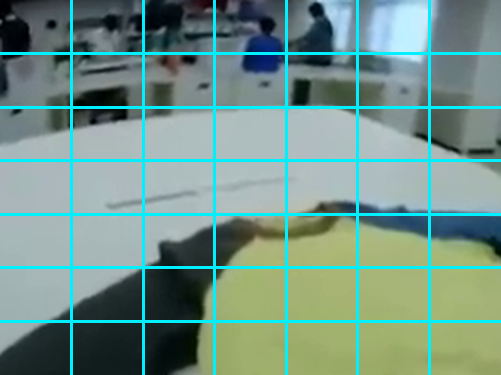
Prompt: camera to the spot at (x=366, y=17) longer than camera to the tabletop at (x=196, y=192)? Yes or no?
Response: Yes

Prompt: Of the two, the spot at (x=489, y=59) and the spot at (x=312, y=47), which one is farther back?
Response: spot at (x=312, y=47)

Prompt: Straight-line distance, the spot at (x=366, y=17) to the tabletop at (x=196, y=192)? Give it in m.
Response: 5.89

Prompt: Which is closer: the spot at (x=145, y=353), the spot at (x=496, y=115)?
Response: spot at (x=145, y=353)

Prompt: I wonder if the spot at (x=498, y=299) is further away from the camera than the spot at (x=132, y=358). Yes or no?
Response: Yes

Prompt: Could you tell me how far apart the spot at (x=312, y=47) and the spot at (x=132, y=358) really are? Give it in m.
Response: 4.97

